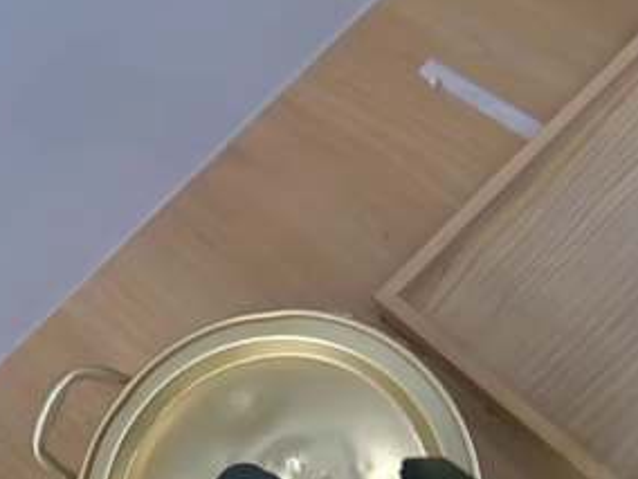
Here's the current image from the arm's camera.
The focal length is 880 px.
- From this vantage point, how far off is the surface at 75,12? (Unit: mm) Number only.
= 392
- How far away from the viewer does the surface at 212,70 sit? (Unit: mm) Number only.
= 480
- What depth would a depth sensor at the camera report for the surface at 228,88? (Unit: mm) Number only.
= 498
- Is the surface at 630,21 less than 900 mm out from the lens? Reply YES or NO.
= YES
